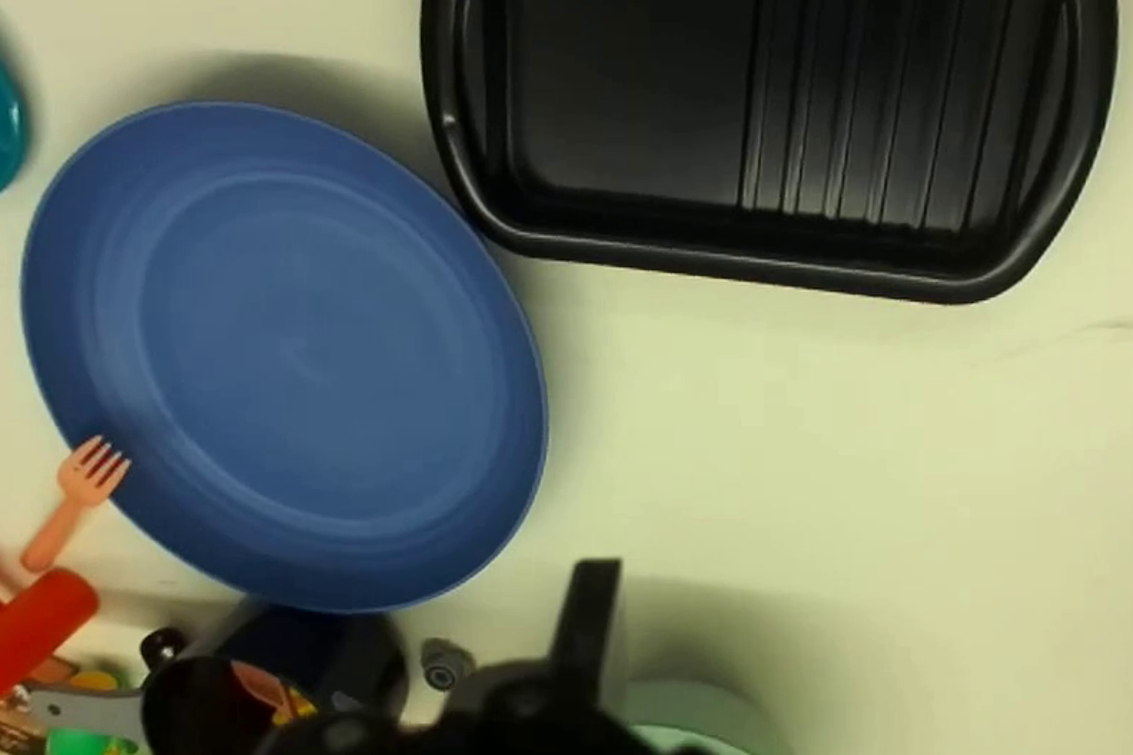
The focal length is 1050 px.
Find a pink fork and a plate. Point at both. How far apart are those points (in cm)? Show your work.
Pink fork: pixel (95, 469), depth ≈ 51.5 cm
Plate: pixel (278, 329), depth ≈ 49.8 cm
Offset across the image ≈ 11.7 cm
Depth offset = 51.5 - 49.8 = 1.7 cm
Distance = √(offset across the image² + depth offset²) = √(11.7² + 1.7²) = 11.8 cm
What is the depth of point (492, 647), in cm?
57.5
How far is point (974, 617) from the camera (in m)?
0.52
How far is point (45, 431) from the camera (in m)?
0.56
